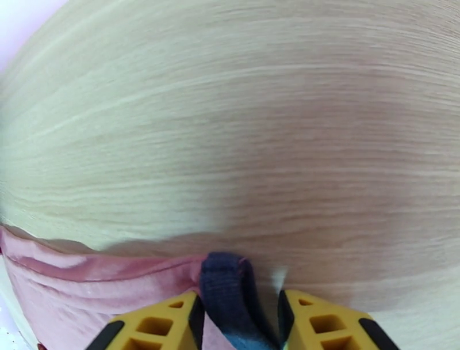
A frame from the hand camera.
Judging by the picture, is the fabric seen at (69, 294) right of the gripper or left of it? Left.
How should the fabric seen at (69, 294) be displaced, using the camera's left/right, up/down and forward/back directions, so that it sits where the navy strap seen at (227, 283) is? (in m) Right by 0.137m; up by 0.056m; back by 0.060m.
